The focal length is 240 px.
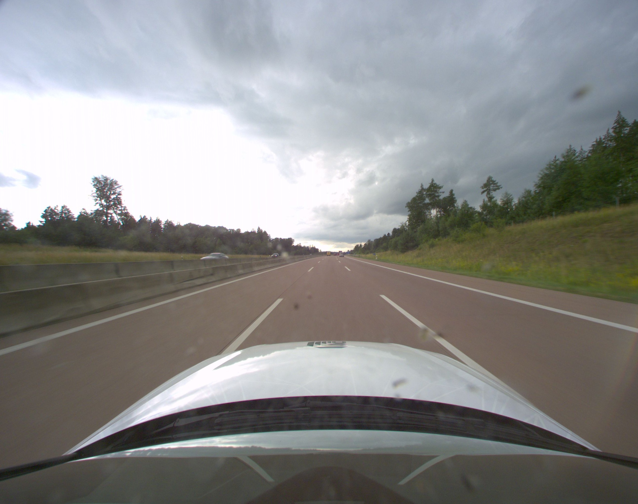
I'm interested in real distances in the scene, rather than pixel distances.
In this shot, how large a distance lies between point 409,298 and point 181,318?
6490mm

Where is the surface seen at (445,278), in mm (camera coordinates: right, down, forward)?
(6777, 1542, 13279)

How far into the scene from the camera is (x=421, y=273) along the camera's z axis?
16926mm

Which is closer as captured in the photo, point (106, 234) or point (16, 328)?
point (16, 328)

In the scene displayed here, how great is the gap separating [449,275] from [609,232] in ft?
31.7

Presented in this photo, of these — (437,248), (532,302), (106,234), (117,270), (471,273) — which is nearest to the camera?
(532,302)

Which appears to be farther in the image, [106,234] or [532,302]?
[106,234]

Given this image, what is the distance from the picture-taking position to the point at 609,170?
23382 mm

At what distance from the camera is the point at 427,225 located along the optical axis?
58314 mm

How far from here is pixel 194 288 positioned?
1067 centimetres

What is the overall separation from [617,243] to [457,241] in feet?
56.5

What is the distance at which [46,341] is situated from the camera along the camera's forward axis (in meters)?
4.24

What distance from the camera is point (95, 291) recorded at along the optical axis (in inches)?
260

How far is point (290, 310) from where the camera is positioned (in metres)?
6.32

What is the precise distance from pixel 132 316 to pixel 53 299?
1613mm

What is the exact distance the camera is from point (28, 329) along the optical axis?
4.91 meters

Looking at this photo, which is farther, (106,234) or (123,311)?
(106,234)

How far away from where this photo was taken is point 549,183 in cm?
2920

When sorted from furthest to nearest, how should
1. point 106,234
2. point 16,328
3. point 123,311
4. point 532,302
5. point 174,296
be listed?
point 106,234 → point 174,296 → point 532,302 → point 123,311 → point 16,328

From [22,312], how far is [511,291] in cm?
1382

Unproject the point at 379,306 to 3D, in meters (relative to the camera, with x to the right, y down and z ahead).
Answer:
(1.57, 1.54, 6.71)

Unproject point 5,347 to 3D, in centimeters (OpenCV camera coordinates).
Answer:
(-538, 161, 403)

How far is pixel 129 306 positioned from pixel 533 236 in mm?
26209
